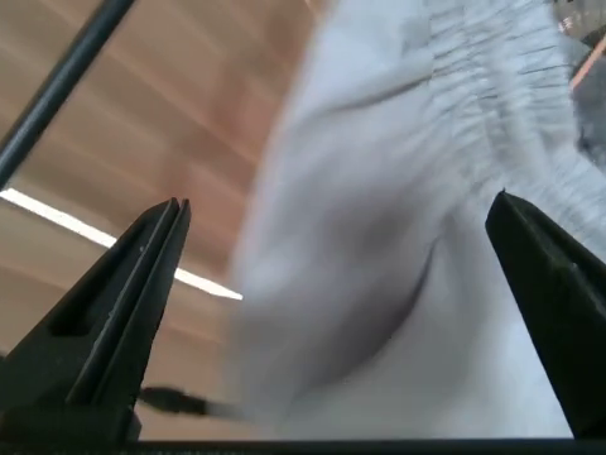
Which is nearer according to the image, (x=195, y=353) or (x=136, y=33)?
(x=136, y=33)

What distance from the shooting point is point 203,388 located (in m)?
0.93

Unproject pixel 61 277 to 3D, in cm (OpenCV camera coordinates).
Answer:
(-40.6, 8.4, 69.1)

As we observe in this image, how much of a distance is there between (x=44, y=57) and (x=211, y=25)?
0.894ft

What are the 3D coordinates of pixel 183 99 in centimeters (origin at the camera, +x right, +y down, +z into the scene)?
(-21.3, -23.0, 73.5)

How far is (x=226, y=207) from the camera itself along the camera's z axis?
2.726ft

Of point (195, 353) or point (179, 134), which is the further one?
point (195, 353)

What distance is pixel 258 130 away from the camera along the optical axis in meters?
0.83

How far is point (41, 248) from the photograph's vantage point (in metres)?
0.65

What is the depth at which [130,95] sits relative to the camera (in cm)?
68.2

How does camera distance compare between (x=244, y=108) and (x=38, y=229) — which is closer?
(x=38, y=229)

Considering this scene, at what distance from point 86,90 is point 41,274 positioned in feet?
1.01

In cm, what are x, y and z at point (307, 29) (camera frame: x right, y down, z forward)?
(0.9, -40.5, 83.8)

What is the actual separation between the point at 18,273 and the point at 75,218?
0.430 ft

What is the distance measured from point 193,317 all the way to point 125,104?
0.44 meters

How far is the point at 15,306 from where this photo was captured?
66.8cm

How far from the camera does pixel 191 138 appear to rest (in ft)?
2.49

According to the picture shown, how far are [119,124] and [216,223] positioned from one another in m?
0.26

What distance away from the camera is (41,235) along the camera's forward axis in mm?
638

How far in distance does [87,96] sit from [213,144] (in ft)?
0.75

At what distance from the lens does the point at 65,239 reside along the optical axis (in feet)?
2.16
